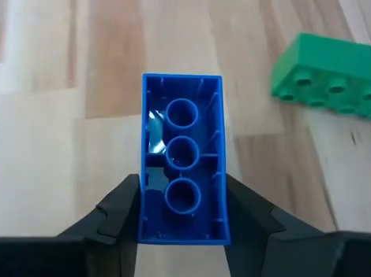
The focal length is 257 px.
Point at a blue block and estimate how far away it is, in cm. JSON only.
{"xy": [181, 157], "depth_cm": 9.6}
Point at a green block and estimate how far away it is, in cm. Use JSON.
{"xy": [336, 74], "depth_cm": 12.0}
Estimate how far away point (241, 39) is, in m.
0.159
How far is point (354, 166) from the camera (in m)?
0.133
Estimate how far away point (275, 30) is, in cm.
16.0
